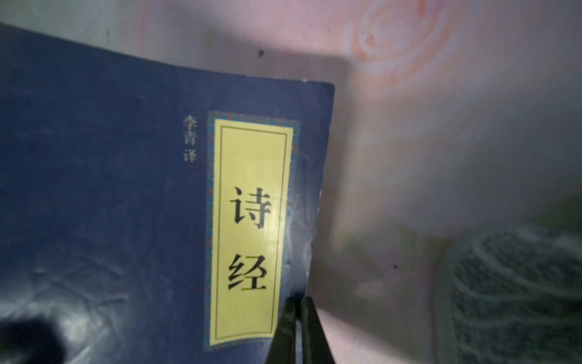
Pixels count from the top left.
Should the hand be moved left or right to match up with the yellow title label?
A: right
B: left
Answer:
B
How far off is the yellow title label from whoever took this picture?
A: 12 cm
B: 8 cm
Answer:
B
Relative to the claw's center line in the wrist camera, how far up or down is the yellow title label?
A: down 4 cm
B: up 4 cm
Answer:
B
